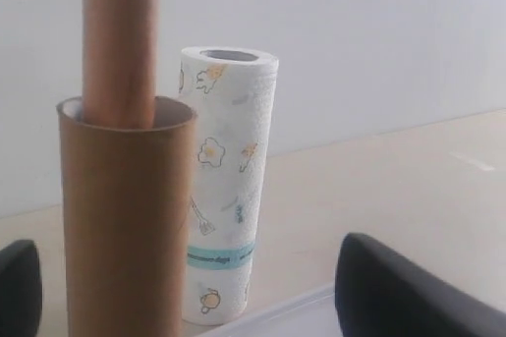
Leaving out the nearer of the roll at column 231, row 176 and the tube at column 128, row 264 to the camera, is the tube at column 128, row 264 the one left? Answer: No
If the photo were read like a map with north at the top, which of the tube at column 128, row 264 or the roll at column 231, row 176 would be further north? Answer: The roll
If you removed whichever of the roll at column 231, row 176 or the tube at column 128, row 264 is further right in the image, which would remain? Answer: The tube
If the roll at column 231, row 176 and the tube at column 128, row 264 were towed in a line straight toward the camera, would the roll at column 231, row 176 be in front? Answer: No
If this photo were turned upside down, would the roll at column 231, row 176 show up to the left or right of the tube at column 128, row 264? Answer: Left
